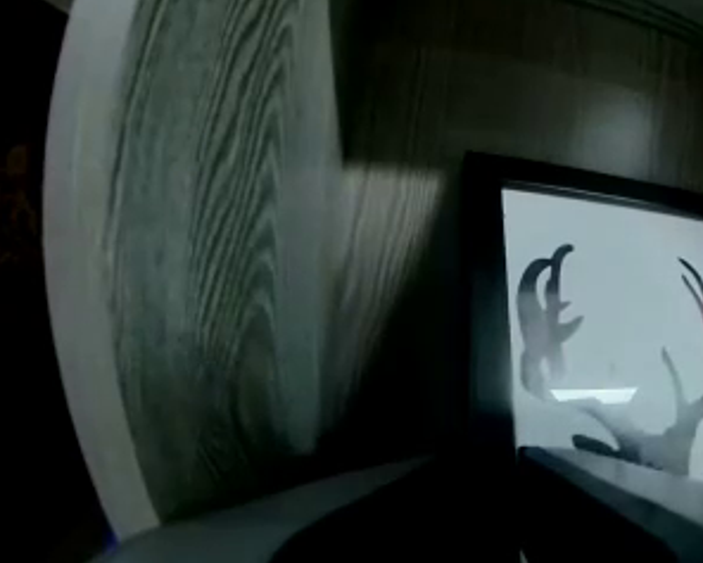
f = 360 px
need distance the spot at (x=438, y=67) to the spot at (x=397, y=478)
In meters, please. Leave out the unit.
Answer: 0.163
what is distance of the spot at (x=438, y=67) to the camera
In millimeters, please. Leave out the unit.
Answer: 149
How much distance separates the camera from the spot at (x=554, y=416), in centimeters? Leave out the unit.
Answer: 10.0
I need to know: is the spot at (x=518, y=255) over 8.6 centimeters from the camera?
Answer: yes
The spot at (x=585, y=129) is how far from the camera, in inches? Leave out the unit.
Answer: 5.5
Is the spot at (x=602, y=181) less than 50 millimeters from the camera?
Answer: no
